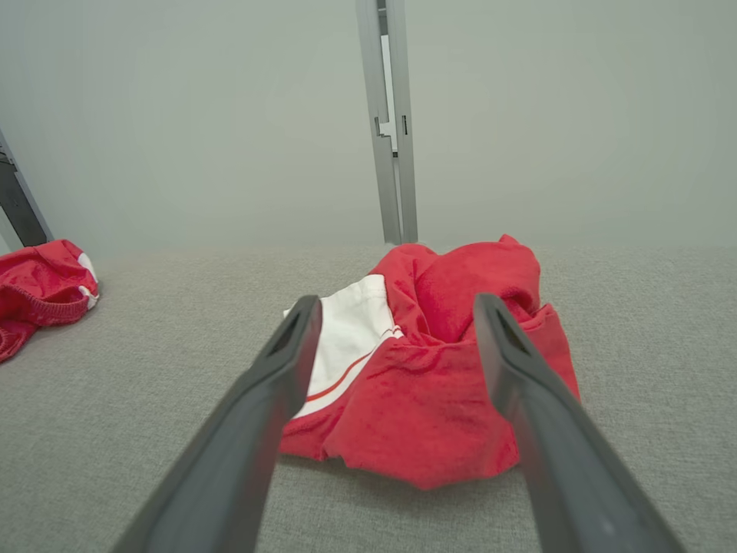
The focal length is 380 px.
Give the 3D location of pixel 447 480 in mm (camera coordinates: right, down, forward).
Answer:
(38, 97, 178)

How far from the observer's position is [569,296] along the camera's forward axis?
348mm

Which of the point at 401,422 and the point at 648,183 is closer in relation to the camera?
the point at 401,422

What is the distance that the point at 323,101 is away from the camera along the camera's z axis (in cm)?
75.1

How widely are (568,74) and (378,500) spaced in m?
0.710

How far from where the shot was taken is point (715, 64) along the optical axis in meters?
0.561

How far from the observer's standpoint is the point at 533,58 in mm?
626

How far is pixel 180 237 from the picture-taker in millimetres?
1000

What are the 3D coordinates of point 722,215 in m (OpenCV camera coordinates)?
(0.656, -0.113, 0.656)

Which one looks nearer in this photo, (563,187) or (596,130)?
(596,130)

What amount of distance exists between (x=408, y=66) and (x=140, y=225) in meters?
0.793

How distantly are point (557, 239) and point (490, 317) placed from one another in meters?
0.756

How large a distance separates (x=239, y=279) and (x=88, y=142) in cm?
77.9

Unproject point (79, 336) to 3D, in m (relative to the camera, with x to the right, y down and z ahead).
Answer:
(-0.302, 0.062, 0.401)

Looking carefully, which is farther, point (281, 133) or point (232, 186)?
point (232, 186)

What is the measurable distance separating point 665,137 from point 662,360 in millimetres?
563

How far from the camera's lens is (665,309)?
1.031ft

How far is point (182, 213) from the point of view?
963mm

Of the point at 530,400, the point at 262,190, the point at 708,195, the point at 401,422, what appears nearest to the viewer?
the point at 530,400

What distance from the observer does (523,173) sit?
0.716 metres

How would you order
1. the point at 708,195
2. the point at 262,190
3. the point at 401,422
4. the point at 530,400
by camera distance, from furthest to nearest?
the point at 262,190 > the point at 708,195 > the point at 401,422 > the point at 530,400

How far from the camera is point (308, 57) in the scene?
2.358 ft

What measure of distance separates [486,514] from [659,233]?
742 millimetres
